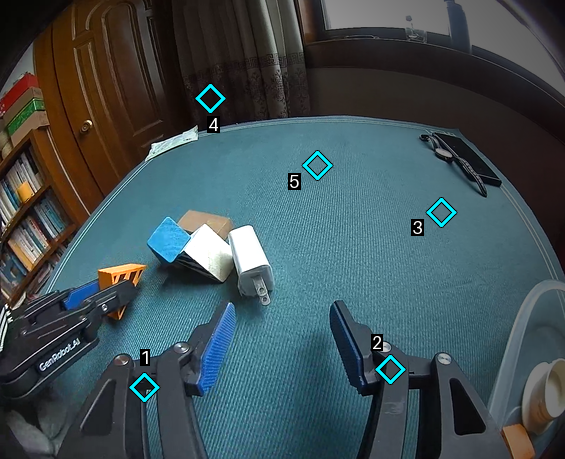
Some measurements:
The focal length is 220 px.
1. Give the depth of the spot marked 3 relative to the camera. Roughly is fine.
18 centimeters
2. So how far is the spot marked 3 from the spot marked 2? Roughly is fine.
19 centimeters
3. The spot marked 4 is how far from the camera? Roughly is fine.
78 centimeters
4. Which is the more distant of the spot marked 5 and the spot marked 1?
the spot marked 5
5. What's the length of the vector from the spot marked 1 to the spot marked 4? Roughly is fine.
107 centimeters
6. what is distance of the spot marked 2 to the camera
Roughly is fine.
6 centimeters
